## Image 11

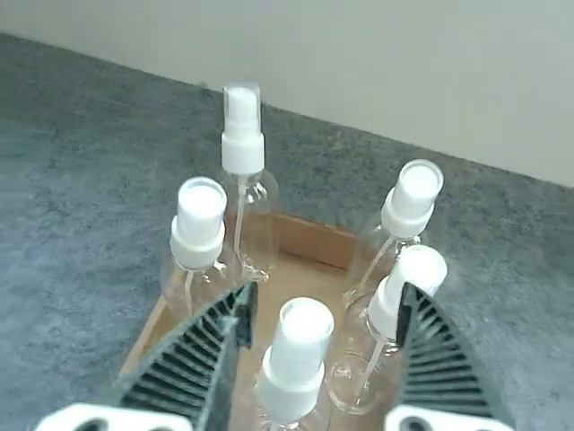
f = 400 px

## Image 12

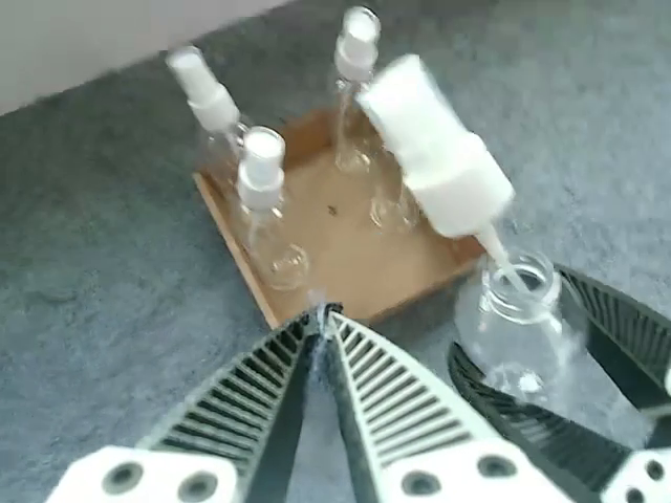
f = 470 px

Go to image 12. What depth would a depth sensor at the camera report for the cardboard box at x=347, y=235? 14.3 inches.
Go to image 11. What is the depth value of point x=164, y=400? 3.0 inches.
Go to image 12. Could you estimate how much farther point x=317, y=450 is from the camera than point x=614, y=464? 6.6 inches.
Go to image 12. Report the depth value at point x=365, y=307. 13.4 inches.
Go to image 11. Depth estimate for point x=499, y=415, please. 2.9 inches.
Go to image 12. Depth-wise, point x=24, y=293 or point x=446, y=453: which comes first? Point x=446, y=453.
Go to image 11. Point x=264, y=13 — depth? 13.9 inches.
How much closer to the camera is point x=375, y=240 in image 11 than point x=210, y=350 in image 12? 4.4 inches.
